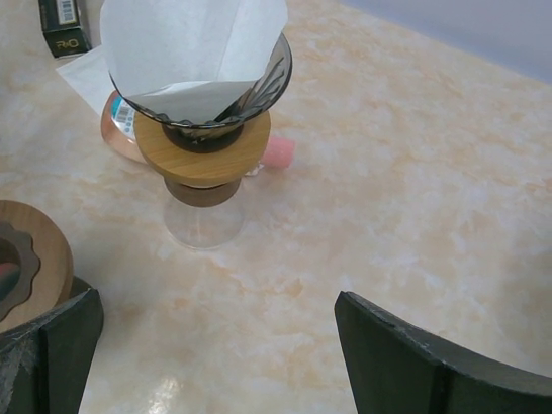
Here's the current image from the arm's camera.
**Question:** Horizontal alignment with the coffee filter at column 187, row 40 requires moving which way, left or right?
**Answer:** Left.

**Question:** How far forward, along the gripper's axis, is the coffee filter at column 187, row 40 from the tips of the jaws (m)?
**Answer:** About 0.184 meters.

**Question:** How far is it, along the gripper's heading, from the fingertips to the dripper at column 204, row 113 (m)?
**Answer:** About 0.117 meters.

